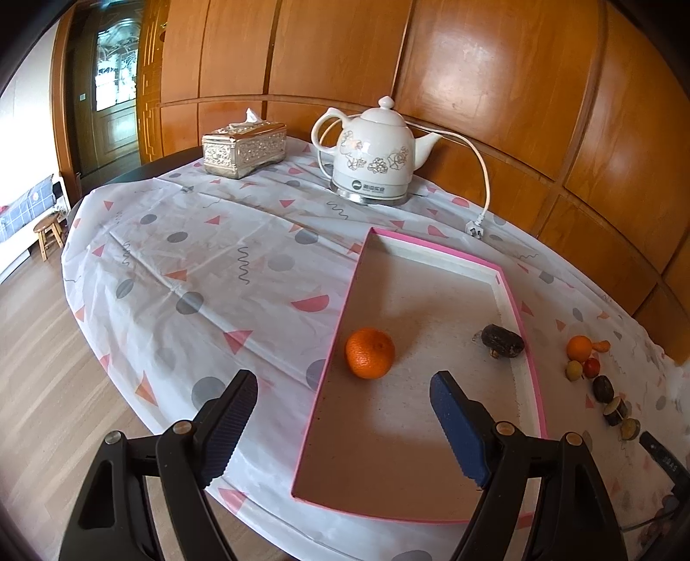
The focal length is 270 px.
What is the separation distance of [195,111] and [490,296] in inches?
43.88

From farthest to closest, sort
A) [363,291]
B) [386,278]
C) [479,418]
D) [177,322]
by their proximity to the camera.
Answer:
[386,278] > [363,291] > [177,322] > [479,418]

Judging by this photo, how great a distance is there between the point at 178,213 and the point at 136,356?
0.263m

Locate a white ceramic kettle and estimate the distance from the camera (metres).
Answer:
[375, 159], 0.386 metres

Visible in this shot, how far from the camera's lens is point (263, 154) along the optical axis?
1.625 ft

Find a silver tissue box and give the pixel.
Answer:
(243, 149)

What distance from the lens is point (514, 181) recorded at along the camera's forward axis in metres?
0.411

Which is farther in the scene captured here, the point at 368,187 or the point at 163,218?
the point at 368,187

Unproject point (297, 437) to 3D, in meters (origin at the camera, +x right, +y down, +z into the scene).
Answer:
(-0.031, 0.095, 0.165)

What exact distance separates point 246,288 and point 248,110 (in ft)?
1.512

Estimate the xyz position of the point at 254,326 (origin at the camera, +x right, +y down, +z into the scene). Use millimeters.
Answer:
(-79, 23, 225)

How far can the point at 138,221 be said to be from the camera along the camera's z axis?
0.325 meters

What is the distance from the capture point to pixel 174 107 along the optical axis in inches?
28.91

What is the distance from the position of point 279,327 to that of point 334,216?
22.1 centimetres

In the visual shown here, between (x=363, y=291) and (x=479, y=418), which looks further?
(x=363, y=291)

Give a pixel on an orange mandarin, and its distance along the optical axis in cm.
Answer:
[370,353], 18.2 cm

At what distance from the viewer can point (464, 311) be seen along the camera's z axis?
277 millimetres

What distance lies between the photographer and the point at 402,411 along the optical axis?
0.612ft

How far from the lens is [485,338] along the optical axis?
227 mm

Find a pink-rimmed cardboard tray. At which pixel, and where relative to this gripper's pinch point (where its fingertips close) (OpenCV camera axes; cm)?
(431, 255), offset (11.4, -9.2, 19.2)

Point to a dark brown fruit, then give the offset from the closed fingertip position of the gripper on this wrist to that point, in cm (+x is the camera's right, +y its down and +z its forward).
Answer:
(502, 340), offset (14.9, 0.3, 8.1)

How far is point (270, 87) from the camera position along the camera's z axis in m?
0.539
